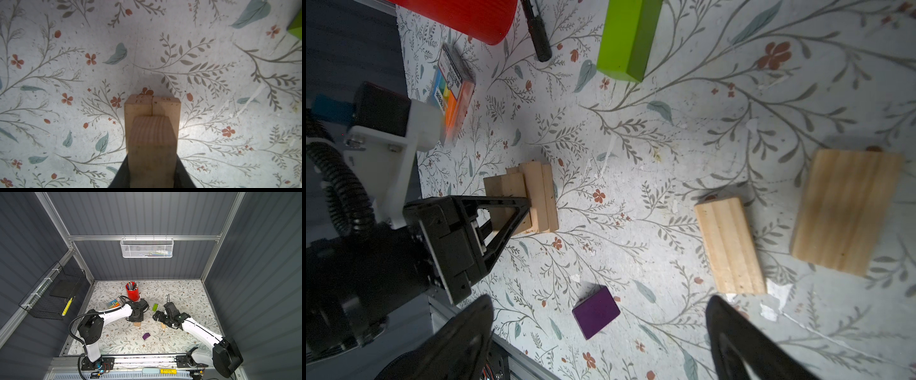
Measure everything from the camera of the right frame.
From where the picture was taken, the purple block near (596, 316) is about 21.6 cm away.
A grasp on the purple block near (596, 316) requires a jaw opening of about 4.2 cm.
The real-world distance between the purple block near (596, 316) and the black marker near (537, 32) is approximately 28.6 cm.
